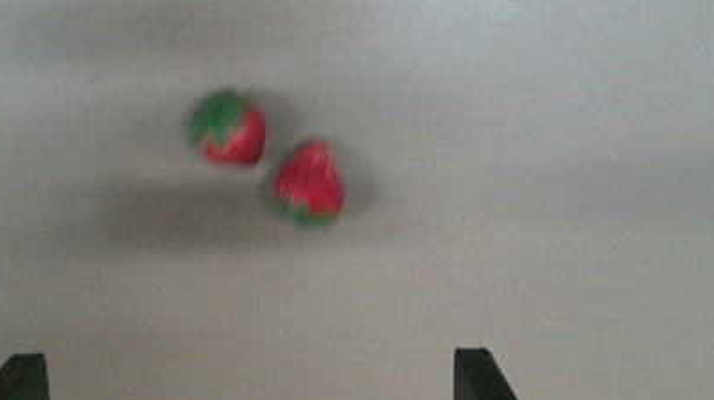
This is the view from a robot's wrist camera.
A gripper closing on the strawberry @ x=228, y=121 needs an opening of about 3.1 centimeters.
